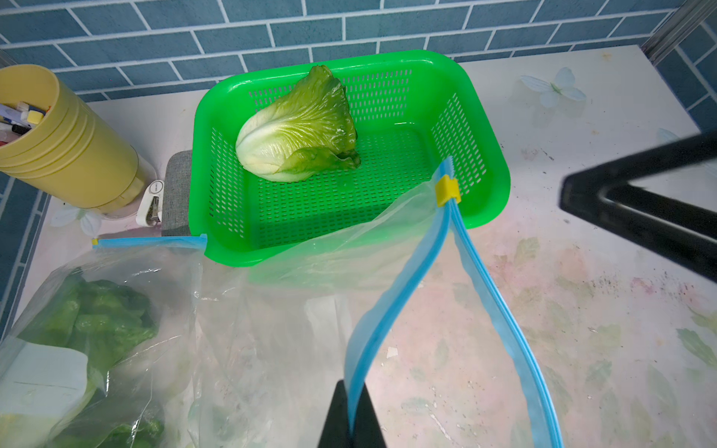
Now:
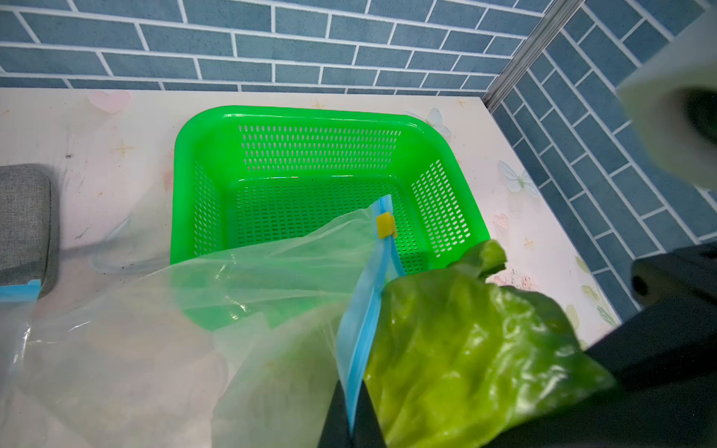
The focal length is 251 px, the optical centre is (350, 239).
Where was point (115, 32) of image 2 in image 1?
[252, 35]
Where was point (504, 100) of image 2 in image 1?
[681, 44]
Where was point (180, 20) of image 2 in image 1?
[301, 14]
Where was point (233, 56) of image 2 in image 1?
[342, 40]
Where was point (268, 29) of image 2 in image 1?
[377, 6]
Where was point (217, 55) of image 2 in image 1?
[328, 41]
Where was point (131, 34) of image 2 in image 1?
[263, 35]
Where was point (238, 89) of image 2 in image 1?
hidden
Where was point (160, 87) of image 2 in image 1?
hidden
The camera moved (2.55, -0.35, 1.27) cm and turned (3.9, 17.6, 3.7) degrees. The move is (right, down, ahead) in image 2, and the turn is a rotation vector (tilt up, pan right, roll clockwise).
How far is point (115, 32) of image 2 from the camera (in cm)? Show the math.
Same point in image 1: (252, 35)
Lens distortion: small, but non-square pixels can throw off triangulation
Depth by eye ≈ 35.0 cm
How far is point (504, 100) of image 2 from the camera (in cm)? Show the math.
Same point in image 1: (681, 44)
Lens distortion: small, but non-square pixels can throw off triangulation
Depth by eye ≈ 64.6 cm
